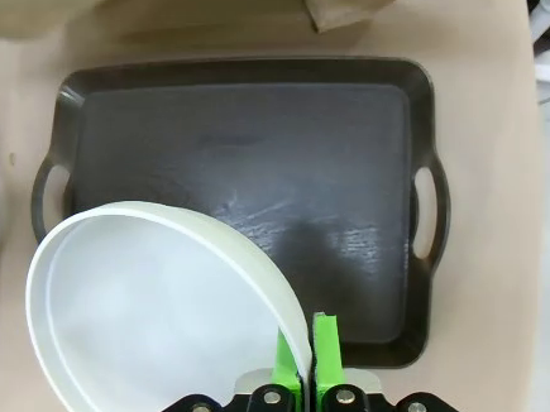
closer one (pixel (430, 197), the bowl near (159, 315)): the bowl near (159, 315)
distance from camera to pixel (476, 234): 41 cm
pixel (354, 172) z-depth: 43 cm
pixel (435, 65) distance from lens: 42 cm
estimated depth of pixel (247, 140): 45 cm
